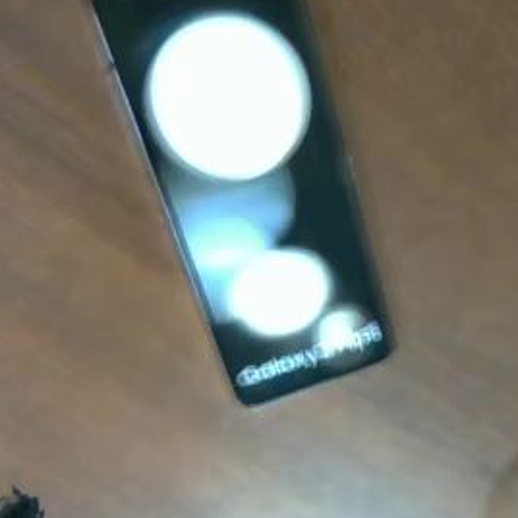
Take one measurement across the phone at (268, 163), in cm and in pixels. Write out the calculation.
True span ≈ 7.0 cm
Edges: (162, 199), (340, 139)
Span in the image = √((340 - 162)² + (199 - 139)²) = 188 px
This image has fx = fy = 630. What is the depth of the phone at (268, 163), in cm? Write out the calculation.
Depth = focal length · true span / span in the image = 630 · 7.0 / 188 = 23.5 cm
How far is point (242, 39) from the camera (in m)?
0.219
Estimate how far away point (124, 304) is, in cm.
24.3
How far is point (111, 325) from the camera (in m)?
0.244
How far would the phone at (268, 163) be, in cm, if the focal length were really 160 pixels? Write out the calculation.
Depth = focal length · true span / span in the image = 160 · 7.0 / 188 = 6.0 cm
